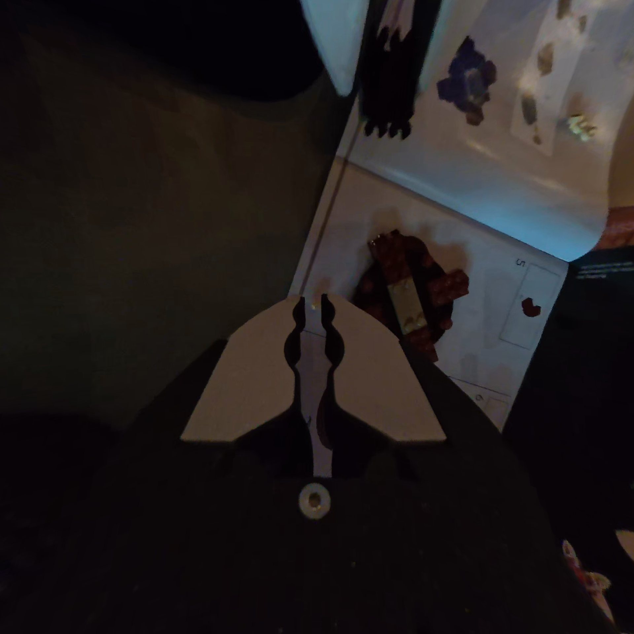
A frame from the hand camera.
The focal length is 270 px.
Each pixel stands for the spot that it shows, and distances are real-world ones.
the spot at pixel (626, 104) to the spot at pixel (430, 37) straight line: 0.218 m.
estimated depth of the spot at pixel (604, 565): 0.122 m.
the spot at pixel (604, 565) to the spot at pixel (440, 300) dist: 0.142 m.
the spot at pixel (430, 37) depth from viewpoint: 0.073 m.
